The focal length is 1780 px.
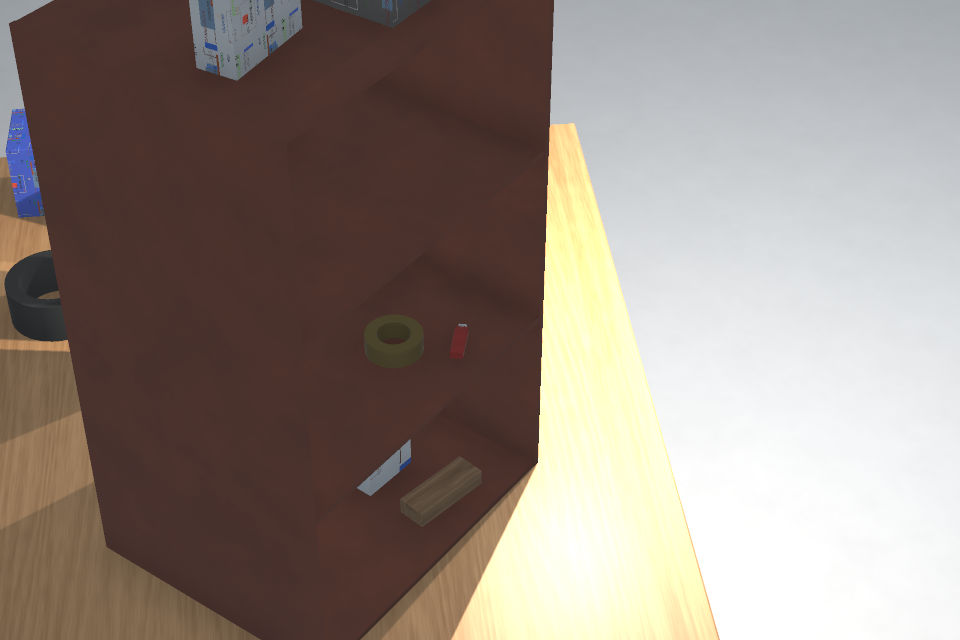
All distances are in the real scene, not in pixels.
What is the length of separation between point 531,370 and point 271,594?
0.345m

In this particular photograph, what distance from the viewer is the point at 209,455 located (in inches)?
59.85

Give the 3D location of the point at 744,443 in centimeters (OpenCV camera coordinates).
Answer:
(41.3, 19.3, 277.3)

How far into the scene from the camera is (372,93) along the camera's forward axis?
1642mm

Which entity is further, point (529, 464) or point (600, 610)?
point (529, 464)

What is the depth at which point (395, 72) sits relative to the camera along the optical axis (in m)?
1.634

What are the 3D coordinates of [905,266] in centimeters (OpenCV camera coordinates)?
(74.8, -9.4, 312.4)

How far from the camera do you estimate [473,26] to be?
1545mm

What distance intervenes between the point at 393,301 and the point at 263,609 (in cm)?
31.9

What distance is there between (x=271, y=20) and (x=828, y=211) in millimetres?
2092

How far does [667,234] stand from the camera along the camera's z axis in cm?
319.3

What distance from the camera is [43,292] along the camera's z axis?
202.9 cm

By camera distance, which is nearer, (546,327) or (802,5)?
(546,327)

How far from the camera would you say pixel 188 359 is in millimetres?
1459

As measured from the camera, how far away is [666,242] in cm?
317.5

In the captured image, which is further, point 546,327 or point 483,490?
point 546,327

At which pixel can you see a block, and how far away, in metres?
(440, 491), 1.754 metres

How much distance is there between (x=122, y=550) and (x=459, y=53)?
0.579m
